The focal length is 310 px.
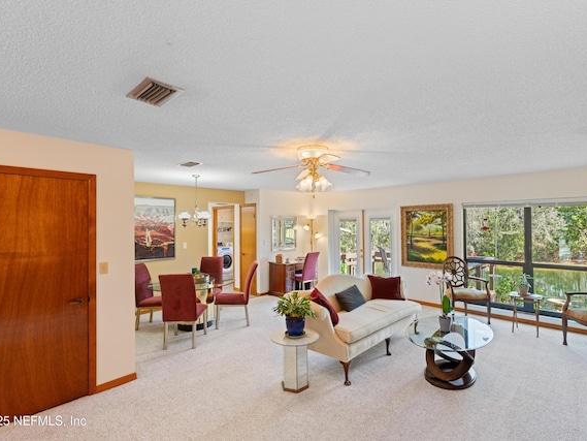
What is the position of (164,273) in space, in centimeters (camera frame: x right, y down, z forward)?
(-240, 98, 593)

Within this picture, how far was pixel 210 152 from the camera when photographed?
11.3 ft

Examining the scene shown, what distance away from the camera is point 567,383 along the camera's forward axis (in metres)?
2.97

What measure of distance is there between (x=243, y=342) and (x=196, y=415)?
5.38ft

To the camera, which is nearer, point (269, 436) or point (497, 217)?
point (269, 436)

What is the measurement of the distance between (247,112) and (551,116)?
227cm

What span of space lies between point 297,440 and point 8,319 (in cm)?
252

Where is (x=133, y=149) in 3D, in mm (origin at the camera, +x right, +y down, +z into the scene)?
(-1650, -737, 3292)

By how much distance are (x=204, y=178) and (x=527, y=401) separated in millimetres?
4945

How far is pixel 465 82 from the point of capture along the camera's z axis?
5.84 feet

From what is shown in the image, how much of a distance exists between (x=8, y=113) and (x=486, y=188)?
6.04m

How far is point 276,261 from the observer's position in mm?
6951

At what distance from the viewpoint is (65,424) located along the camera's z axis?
8.52ft

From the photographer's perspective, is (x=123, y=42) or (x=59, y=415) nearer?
(x=123, y=42)

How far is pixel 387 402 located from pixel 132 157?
3465 mm

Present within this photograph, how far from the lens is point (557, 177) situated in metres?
4.52

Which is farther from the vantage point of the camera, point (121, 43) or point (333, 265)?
point (333, 265)

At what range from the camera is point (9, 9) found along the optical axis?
118 centimetres

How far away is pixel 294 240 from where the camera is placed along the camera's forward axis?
7510 millimetres

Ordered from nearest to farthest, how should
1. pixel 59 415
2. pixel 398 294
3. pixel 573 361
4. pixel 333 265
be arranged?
pixel 59 415, pixel 573 361, pixel 398 294, pixel 333 265

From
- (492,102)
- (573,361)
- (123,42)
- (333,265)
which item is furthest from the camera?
(333,265)

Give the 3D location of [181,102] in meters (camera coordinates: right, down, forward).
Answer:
(-0.74, -0.78, 2.09)

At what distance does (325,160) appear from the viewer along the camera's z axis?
327cm
